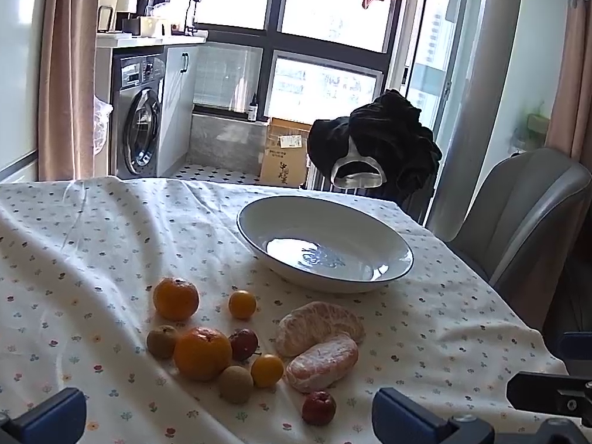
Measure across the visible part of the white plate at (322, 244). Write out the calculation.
Real size ≈ 19.7 cm
Opposite edges: (238, 217), (405, 273)
Size in the image = sqrt((405 - 238)^2 + (273 - 217)^2) = 176 px
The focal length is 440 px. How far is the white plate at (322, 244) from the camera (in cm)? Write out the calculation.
Distance from the camera = focal length * real size / size in the image = 440 * 19.7 / 176 = 49.2 cm
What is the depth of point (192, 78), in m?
2.614
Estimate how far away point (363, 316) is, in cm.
41.9
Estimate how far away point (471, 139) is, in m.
1.240
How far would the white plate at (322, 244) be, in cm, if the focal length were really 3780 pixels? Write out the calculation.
Distance from the camera = focal length * real size / size in the image = 3780 * 19.7 / 176 = 423.1 cm
